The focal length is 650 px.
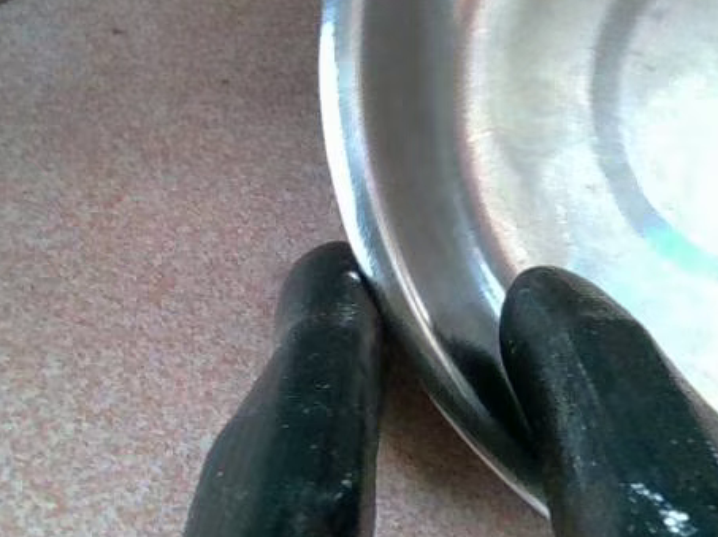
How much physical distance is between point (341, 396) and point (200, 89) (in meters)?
0.081

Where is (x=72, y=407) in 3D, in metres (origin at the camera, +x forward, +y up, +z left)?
(0.098, -0.021, 0.042)

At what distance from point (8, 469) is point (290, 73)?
86 millimetres

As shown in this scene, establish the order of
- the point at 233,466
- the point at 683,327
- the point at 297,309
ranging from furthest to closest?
1. the point at 683,327
2. the point at 297,309
3. the point at 233,466

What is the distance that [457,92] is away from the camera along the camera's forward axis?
0.383 feet

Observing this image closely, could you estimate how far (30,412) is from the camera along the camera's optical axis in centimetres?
9.6

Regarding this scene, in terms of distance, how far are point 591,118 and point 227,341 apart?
0.080 meters

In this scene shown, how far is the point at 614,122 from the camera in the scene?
120mm

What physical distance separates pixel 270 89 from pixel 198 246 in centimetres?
3.7

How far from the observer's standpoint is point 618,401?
62 millimetres

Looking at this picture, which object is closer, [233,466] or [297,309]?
[233,466]

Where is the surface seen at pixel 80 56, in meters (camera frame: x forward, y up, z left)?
(0.122, 0.040, 0.052)

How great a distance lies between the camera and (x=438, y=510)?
0.337ft

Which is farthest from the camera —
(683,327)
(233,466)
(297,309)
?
(683,327)

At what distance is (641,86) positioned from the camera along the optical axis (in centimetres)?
12.0

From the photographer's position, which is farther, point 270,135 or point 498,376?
point 270,135

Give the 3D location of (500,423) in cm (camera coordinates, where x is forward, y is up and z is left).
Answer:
(9.2, -2.3, -2.1)

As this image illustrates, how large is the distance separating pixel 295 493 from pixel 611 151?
0.093 metres

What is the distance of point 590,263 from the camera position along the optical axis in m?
0.116

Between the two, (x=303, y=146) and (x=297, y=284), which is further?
(x=303, y=146)

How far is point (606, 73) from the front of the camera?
0.397 ft

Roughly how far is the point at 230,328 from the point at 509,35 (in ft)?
0.249

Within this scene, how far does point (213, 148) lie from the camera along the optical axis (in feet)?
0.395
